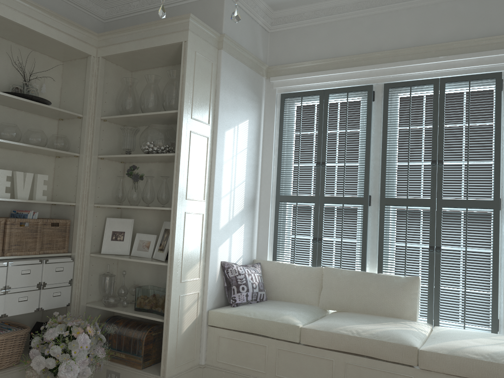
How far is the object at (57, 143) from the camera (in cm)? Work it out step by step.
Edges: (47, 142), (70, 142)
Actual span ≈ 18.5 cm
Apparent span = 70 - 47 = 23 px
Focal length ≈ 440 px
Depth = focal length × actual span / apparent span = 440 × 18.5 / 23 = 353.9 cm
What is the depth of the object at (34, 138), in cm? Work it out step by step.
Edges: (23, 135), (47, 139)
Actual span ≈ 19.3 cm
Apparent span = √((47 - 23)² + (139 - 135)²) = 24 px
Depth = focal length × actual span / apparent span = 440 × 19.3 / 24 = 353.8 cm
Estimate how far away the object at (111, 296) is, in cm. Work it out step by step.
Edges: (111, 280), (111, 307)
Actual span ≈ 21.7 cm
Apparent span = 307 - 280 = 27 px
Depth = focal length × actual span / apparent span = 440 × 21.7 / 27 = 353.6 cm
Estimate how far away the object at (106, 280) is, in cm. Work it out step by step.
Edges: (107, 265), (107, 296)
Actual span ≈ 26.2 cm
Apparent span = 296 - 265 = 31 px
Depth = focal length × actual span / apparent span = 440 × 26.2 / 31 = 371.9 cm
